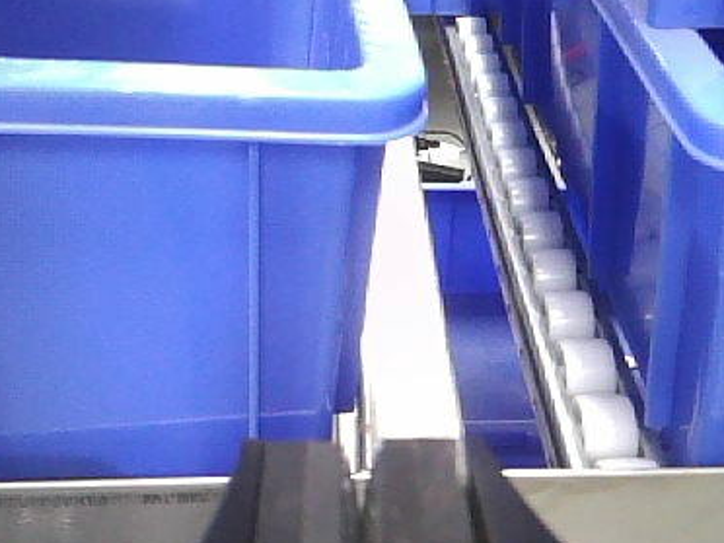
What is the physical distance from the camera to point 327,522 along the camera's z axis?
0.330 feet

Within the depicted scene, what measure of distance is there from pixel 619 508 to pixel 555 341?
0.126m

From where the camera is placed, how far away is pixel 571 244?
53.6 centimetres

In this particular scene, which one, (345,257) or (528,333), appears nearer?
(345,257)

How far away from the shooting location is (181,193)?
11.16 inches

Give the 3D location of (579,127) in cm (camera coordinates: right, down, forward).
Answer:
(11.4, -7.6, 50.6)

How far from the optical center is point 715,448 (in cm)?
36.3

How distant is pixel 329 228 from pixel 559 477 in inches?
5.46

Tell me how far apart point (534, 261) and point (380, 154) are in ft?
0.879

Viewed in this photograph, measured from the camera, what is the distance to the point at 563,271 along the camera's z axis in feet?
1.704

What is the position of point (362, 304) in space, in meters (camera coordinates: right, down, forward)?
(0.000, 0.011, 0.321)

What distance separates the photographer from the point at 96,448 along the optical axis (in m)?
0.338

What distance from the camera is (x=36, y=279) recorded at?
295 millimetres

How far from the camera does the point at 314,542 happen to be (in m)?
0.098

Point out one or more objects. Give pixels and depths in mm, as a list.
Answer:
- crate (39, 255): 291 mm

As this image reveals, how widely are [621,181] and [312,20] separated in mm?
206

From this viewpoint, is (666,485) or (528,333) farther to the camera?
(528,333)
